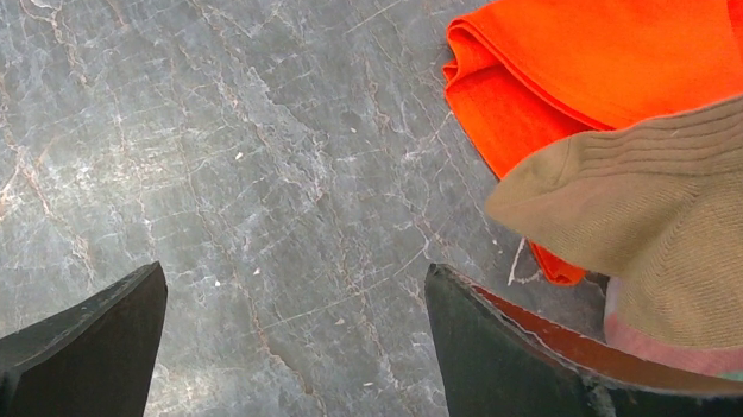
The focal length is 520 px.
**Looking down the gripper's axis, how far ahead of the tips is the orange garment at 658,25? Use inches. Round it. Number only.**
8

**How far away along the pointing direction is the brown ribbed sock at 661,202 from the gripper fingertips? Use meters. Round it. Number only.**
0.04

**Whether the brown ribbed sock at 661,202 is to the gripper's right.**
Yes

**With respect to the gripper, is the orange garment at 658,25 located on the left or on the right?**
right

